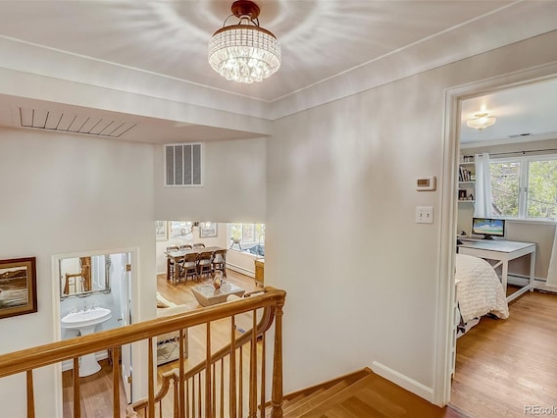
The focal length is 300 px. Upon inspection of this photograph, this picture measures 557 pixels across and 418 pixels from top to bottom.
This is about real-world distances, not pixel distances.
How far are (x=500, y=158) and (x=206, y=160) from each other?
4.95 metres

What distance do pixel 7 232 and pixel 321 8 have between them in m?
3.38

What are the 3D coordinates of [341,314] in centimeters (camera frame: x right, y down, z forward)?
(54, 89, 257)

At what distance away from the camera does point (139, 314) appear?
3785mm

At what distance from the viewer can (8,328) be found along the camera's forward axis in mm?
2895

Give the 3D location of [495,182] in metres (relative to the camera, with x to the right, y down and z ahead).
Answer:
(3.85, -0.46, 5.41)

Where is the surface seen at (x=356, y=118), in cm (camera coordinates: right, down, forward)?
(62, -72, 241)

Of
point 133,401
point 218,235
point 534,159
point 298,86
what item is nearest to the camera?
point 298,86

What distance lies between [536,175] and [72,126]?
650 cm

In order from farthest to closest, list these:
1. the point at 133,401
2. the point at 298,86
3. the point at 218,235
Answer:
the point at 218,235 > the point at 133,401 > the point at 298,86

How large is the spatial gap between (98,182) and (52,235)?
725mm

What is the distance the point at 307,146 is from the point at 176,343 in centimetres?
419

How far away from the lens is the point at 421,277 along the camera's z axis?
203 centimetres

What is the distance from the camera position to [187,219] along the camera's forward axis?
3.77 m

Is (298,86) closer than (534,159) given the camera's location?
Yes

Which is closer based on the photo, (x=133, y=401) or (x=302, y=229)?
(x=302, y=229)

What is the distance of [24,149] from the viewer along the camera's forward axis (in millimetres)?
2950

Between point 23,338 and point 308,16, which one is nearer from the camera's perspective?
point 308,16

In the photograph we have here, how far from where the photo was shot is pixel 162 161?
3.80 m

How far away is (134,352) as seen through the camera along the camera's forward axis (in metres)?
3.77

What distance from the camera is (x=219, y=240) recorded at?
9.99m

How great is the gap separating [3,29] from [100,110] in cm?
67

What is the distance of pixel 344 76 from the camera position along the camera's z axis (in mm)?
2360
